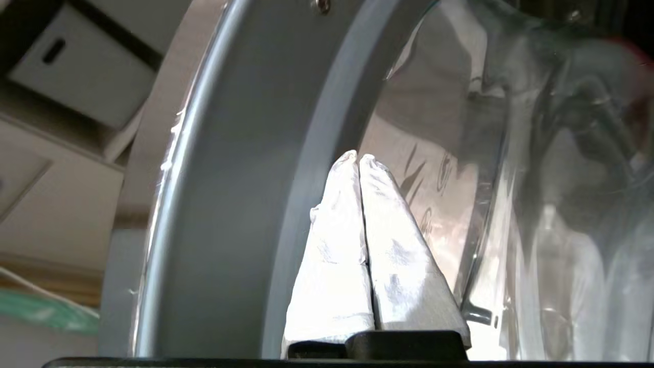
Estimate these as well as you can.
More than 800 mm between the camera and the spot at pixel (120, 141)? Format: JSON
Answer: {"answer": true}
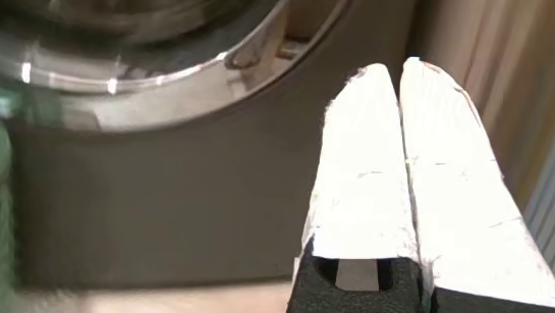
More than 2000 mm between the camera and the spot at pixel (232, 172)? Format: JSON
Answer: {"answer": false}
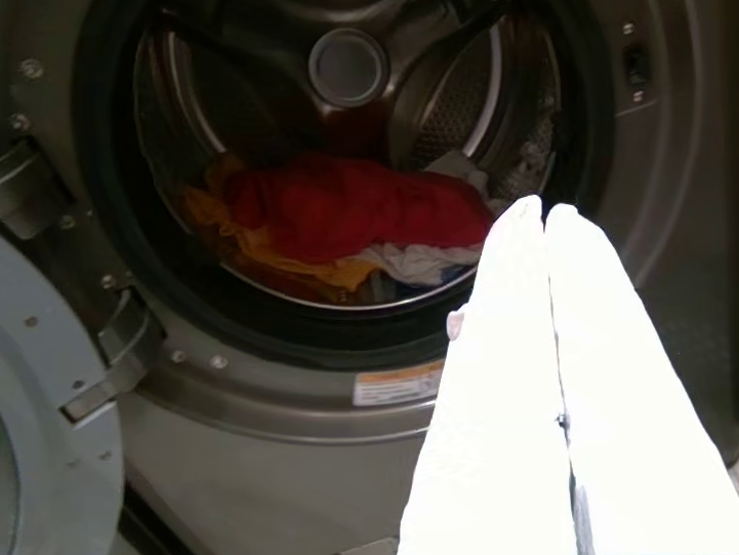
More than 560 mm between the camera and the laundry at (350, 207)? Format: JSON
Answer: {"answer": true}
